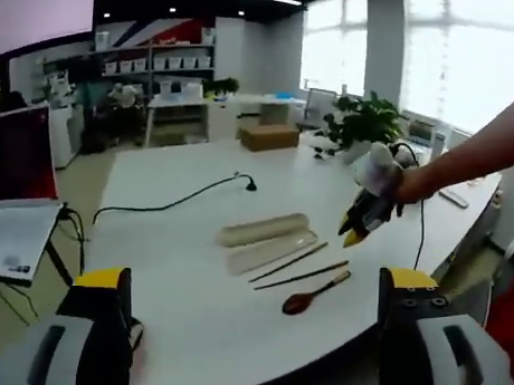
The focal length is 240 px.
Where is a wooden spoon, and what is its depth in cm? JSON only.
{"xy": [298, 302], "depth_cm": 38.8}
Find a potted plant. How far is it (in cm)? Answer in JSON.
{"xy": [363, 122], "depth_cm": 109.7}
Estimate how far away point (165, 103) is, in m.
3.174
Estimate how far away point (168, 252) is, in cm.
50.4
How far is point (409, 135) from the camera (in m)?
1.895
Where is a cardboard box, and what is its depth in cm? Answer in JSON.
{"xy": [256, 137], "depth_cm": 120.5}
